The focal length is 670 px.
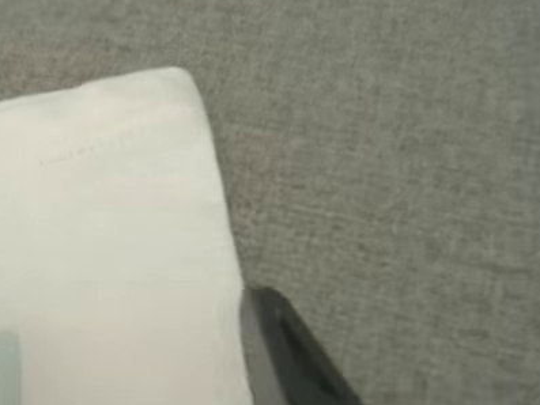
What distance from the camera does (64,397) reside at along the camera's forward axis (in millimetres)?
104

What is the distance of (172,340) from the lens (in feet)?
0.364

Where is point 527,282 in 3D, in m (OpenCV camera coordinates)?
(0.041, 0.014, 0.126)

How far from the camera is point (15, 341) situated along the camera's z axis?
0.357 feet

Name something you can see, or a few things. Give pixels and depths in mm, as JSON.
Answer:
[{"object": "white sleeve", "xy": [27, 190], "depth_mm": 127}]

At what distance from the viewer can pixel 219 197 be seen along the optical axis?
0.129 metres

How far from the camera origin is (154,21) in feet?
0.512

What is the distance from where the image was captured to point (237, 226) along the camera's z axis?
12.6 cm

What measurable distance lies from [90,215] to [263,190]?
3.3 centimetres

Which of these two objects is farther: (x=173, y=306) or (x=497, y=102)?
(x=497, y=102)

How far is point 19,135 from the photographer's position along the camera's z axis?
0.133m

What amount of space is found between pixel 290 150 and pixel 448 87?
0.117 feet

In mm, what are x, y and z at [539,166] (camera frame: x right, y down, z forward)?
(48, -6, 141)

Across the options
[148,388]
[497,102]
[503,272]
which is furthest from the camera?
[497,102]

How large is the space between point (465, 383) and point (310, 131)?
0.055 m

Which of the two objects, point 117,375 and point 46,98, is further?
point 46,98

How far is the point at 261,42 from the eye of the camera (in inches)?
6.07

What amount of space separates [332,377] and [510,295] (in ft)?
0.156
